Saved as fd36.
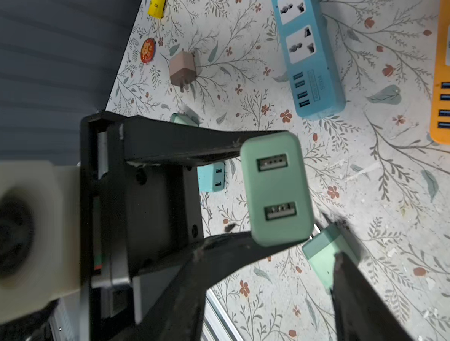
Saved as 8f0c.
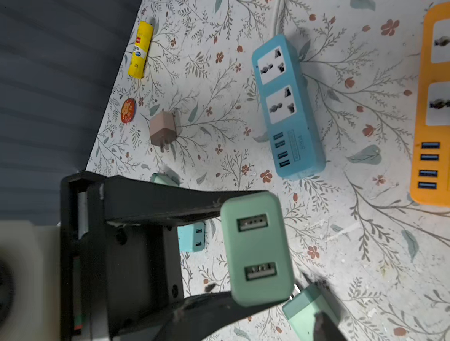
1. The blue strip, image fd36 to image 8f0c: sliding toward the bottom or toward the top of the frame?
toward the bottom
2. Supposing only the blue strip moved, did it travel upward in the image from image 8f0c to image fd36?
yes
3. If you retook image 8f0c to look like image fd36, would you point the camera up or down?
down
